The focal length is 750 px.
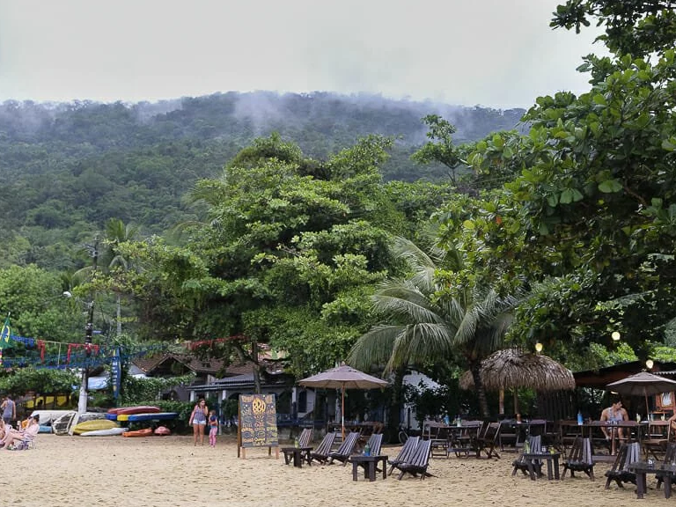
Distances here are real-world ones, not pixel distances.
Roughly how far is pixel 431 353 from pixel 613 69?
11.2 metres

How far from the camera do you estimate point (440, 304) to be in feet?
63.8

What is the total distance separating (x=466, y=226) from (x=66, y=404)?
110 feet

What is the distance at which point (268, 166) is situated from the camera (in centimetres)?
2382

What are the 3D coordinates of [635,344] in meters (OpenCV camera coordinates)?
(4.94, 1.51, 12.57)

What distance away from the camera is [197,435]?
2304cm

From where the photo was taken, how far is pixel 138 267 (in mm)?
31370

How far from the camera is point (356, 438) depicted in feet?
47.6

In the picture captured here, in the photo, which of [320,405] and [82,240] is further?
[82,240]

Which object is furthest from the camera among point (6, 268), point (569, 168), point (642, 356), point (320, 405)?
point (6, 268)

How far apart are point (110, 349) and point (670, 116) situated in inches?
1041

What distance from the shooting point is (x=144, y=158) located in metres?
71.5

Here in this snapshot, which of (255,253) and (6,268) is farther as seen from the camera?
(6,268)

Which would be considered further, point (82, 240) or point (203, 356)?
point (82, 240)

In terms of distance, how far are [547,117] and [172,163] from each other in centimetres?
6467

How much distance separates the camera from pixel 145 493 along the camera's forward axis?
10319 mm

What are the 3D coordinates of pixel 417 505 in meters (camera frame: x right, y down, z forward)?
(0.97, 3.07, 9.22)

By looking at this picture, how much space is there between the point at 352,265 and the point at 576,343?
850 cm

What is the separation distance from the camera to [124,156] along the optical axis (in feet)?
246

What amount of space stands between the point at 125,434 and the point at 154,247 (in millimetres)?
8461

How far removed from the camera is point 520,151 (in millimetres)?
7515

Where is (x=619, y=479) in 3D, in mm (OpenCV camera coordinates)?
(3902, 3132, 10504)

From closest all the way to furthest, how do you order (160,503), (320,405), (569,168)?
1. (569,168)
2. (160,503)
3. (320,405)
